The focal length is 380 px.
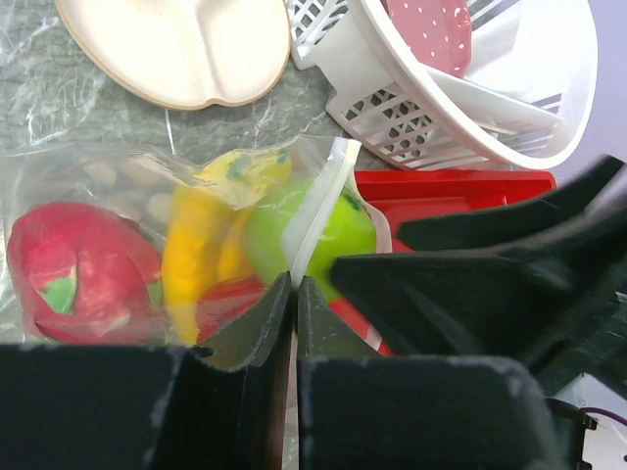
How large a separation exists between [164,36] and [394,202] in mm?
315

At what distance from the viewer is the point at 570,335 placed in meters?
0.114

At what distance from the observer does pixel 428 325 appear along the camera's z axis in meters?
0.146

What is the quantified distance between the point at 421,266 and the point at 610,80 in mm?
660

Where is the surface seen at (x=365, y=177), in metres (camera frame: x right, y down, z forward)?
(0.053, -0.059, 0.380)

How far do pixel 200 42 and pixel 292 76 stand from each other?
0.120 metres

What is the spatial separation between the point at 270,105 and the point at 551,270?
365 mm

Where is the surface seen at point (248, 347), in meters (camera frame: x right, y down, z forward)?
(-0.013, 0.022, 0.078)

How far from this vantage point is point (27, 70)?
1.018 feet

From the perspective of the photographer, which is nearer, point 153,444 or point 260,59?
point 153,444

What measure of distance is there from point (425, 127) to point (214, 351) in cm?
36.4

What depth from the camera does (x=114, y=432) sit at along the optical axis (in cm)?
2.9

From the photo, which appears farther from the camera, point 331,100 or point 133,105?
point 331,100

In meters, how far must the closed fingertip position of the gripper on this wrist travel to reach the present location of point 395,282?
0.039

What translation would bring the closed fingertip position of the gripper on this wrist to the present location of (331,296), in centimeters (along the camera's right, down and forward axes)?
(1.5, 0.9, 2.7)

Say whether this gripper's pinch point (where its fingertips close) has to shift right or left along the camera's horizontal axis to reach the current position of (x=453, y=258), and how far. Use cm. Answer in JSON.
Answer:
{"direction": "right", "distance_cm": 5.5}

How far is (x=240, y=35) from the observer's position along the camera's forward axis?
0.393 meters

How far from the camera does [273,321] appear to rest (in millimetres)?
95

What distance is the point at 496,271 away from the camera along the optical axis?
0.424 ft

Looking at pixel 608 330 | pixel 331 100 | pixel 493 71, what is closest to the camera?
pixel 608 330

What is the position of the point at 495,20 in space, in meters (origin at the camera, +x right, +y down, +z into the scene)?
(0.269, -0.320, 0.557)

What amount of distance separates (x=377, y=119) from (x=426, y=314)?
12.42 inches

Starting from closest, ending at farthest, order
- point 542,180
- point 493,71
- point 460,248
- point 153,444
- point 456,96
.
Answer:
point 153,444, point 460,248, point 456,96, point 493,71, point 542,180

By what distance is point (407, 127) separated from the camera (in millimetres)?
403

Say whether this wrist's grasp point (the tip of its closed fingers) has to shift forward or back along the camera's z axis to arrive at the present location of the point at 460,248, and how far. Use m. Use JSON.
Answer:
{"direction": "forward", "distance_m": 0.079}

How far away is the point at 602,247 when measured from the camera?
0.112 m
